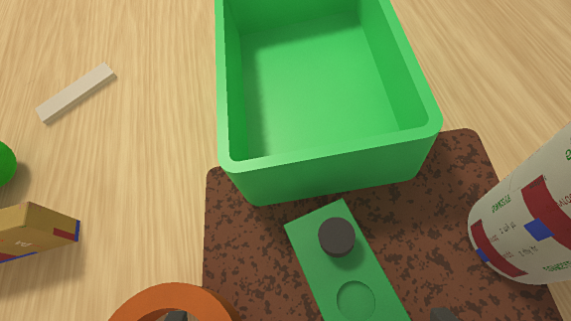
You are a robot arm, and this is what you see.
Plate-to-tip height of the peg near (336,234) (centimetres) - 1.4 cm
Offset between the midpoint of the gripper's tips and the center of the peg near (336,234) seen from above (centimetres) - 5.1 cm
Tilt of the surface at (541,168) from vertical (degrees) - 0 deg
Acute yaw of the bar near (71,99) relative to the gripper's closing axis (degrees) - 40 deg
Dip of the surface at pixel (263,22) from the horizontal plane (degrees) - 90 deg
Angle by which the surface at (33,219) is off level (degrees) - 90 deg
